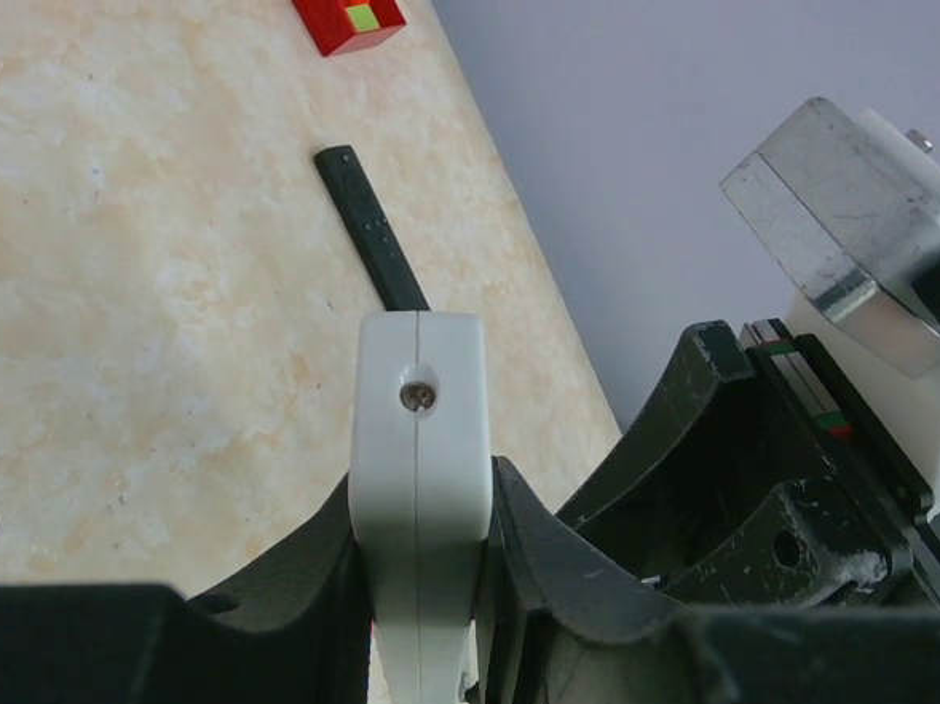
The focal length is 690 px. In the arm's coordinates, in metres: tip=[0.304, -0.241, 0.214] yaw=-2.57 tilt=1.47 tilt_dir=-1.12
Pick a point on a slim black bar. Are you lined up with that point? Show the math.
Slim black bar: pixel (337, 160)
Where the gripper would land if lowered vertically: (31, 607)
Gap right in the image ≈ 0.105 m
Gap up in the image ≈ 0.322 m
Image right, in the arm's axes = (cos(yaw), sin(yaw)) = (cos(-2.57), sin(-2.57)) = (-0.841, -0.541)
Image up, in the arm's axes = (-sin(yaw), cos(yaw)) = (0.541, -0.841)
Move = gap right * image right + gap up * image up = 0.105 * (-0.841, -0.541) + 0.322 * (0.541, -0.841) = (0.086, -0.328) m
Goal = tip + move = (0.304, -0.241) + (0.086, -0.328) = (0.390, -0.569) m
Length of the move = sqrt(0.086^2 + (-0.328)^2) = 0.339 m
Lined up (within 0.02 m)? 0.339 >= 0.02, so no
